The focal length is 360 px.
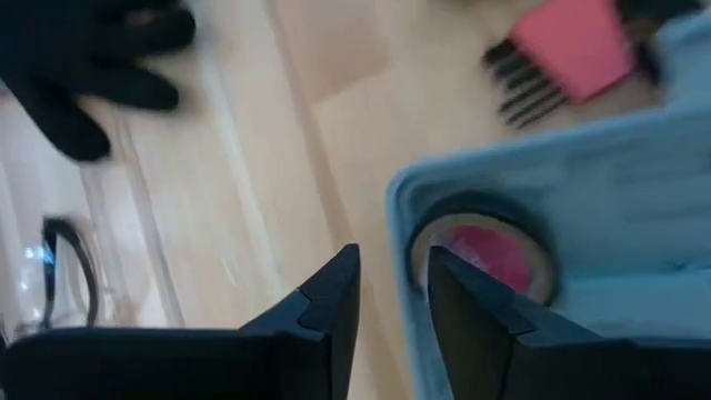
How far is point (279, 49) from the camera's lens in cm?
17.3

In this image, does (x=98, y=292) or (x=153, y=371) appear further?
(x=98, y=292)

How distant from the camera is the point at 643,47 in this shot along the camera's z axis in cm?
11.2

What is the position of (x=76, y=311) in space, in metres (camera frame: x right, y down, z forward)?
(-0.193, 0.074, 0.243)

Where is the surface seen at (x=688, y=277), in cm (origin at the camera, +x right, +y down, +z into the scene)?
(9.8, 2.2, 10.6)

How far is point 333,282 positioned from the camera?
0.261 feet

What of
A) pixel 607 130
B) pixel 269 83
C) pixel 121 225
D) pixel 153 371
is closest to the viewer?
pixel 153 371

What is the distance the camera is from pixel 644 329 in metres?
0.109

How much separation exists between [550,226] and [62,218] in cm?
29.7

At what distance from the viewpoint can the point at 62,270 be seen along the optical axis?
0.809 feet

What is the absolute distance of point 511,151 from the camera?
11.1 centimetres

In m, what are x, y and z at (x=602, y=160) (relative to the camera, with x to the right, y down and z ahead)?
(0.074, -0.013, 0.107)

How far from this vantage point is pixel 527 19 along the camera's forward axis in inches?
4.78

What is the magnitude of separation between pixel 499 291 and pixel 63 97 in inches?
11.16

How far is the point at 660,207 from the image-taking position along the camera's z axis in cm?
10.6

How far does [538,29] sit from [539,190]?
0.055m

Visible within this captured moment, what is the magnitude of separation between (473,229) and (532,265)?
0.80 inches

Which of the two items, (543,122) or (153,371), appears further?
(543,122)

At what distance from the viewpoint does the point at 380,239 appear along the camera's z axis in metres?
0.155

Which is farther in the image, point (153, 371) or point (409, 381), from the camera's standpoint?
point (409, 381)

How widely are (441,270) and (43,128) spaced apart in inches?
10.42

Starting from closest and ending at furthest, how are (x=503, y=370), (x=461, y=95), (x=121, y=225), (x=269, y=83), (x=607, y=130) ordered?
(x=503, y=370) → (x=607, y=130) → (x=461, y=95) → (x=269, y=83) → (x=121, y=225)

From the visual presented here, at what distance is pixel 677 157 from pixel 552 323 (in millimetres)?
79
